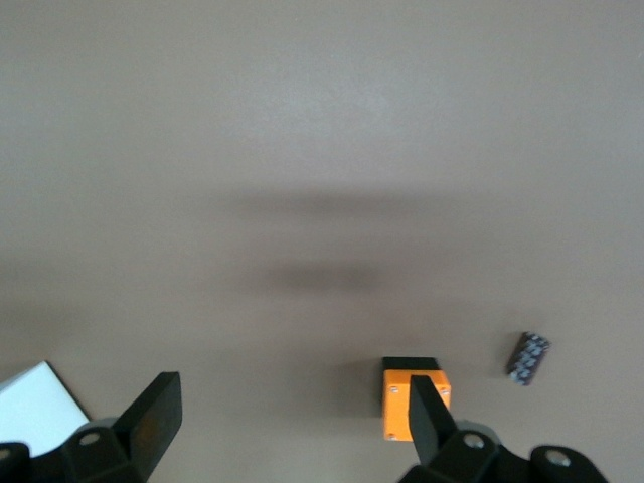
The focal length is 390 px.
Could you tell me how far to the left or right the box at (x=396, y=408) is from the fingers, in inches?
Right by 3.9 in.
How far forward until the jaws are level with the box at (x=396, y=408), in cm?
28.1 cm.
